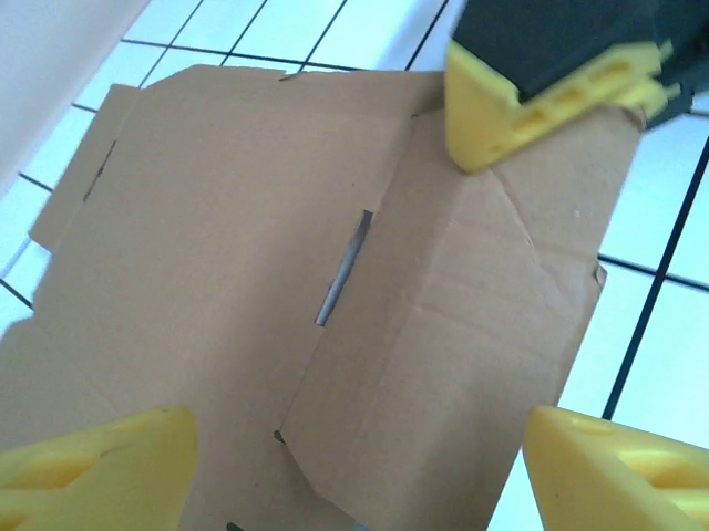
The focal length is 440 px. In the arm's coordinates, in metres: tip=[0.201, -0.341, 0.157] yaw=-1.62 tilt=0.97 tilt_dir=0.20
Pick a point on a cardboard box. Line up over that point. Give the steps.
Cardboard box: pixel (201, 218)
Spot straight below the gripper: (408, 444)
Gap right in the picture ~ -0.131 m
Gap up in the picture ~ 0.135 m
Picture right, in the arm's axes = (cos(yaw), sin(yaw)) = (cos(-1.62), sin(-1.62)) = (-0.049, -0.999)
Picture up, in the arm's axes = (-sin(yaw), cos(yaw)) = (0.999, -0.049)
Move = gap right * picture right + gap up * picture up = -0.131 * (-0.049, -0.999) + 0.135 * (0.999, -0.049) = (0.141, 0.124) m
Goal = tip + move = (0.201, -0.341) + (0.141, 0.124) = (0.342, -0.217) m
Length of the move = sqrt(0.141**2 + 0.124**2) = 0.188 m
Lined up to begin with (within 0.02 m)? 0.188 >= 0.02, so no
